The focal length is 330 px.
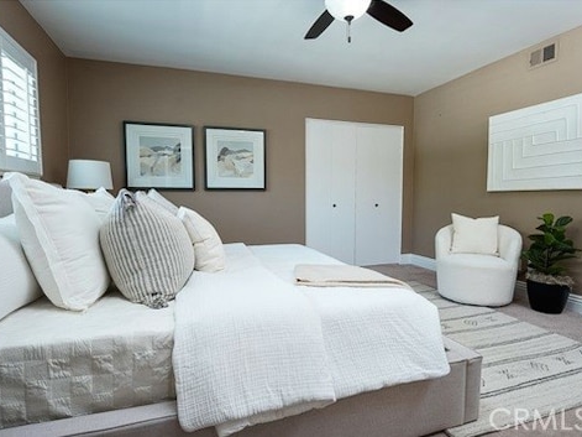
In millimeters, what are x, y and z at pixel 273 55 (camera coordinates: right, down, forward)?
(-172, -1673, 3419)

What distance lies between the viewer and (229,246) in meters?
2.55

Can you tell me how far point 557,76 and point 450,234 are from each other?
66.9 inches

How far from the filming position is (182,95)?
3.83 m

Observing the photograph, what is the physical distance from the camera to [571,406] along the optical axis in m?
1.54

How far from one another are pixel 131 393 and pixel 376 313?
0.85m

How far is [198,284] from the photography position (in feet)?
4.67

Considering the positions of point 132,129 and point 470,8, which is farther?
point 132,129

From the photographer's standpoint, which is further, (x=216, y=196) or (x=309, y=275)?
(x=216, y=196)

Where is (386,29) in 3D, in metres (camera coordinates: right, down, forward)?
(0.83, -1.63, 2.84)

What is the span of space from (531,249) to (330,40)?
8.54 ft

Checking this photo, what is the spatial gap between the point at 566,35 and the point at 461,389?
3.25 metres

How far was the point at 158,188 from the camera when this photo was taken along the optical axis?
3.83 meters

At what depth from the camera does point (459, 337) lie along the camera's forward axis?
2.32 m

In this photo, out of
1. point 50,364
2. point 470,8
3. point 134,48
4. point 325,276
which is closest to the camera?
point 50,364

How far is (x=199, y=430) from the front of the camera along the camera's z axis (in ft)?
3.46

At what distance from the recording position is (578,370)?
1837 mm

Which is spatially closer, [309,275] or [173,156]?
[309,275]

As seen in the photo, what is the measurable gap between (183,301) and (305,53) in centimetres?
299

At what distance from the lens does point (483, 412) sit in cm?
150

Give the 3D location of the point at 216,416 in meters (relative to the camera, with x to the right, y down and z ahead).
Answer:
(-0.22, 0.59, 0.99)

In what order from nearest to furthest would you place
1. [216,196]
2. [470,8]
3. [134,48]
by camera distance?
[470,8] → [134,48] → [216,196]

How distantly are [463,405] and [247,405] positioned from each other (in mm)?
953
